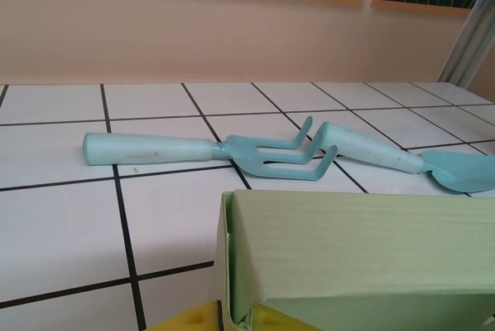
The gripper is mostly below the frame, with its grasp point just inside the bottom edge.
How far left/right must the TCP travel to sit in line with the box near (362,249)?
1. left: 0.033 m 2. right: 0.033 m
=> 2
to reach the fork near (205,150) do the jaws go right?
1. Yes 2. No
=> 2
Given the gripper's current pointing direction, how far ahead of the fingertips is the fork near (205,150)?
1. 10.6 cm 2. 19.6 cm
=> 2
